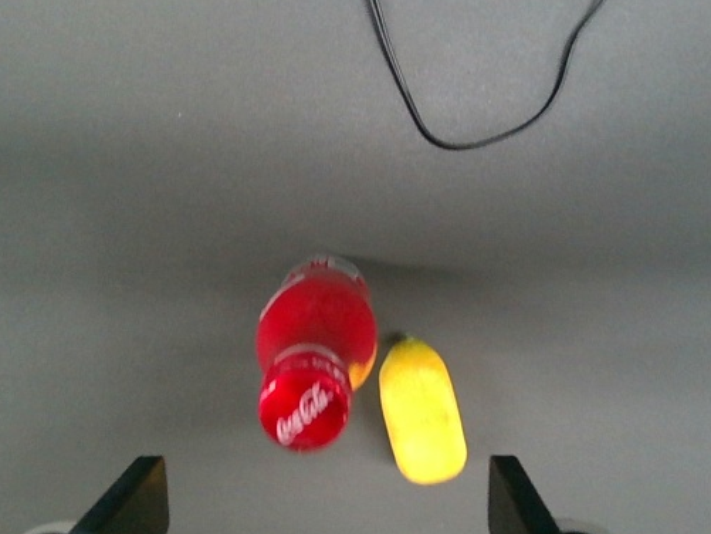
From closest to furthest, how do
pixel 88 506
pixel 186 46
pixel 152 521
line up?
pixel 152 521 → pixel 186 46 → pixel 88 506

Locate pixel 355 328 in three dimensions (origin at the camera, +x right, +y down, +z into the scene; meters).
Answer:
(0.000, 0.027, 0.235)

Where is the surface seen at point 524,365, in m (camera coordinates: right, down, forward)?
(0.108, 0.063, 0.347)

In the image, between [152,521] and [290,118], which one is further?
[290,118]

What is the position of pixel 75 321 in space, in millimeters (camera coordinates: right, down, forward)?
(-171, 34, 332)

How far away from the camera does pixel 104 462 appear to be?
13.53 inches

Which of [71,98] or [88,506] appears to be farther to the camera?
[88,506]

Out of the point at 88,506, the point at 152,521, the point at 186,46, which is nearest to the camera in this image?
the point at 152,521

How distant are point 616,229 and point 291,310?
222 millimetres

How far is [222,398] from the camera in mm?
342

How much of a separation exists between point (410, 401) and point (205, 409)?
133 mm

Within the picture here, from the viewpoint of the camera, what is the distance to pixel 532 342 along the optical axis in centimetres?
34.5

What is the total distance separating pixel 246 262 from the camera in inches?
13.08

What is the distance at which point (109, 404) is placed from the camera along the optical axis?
339 mm

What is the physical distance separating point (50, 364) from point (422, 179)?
0.837 ft

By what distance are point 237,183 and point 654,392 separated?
29.7 centimetres

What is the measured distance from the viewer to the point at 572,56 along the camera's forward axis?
1.068 ft

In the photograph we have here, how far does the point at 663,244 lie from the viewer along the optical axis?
34.1cm

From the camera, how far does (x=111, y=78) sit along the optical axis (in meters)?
0.317

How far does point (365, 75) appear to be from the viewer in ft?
1.058

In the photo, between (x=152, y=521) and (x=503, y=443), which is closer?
(x=152, y=521)

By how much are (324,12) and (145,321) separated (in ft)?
0.697

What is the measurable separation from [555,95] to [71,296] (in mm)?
315
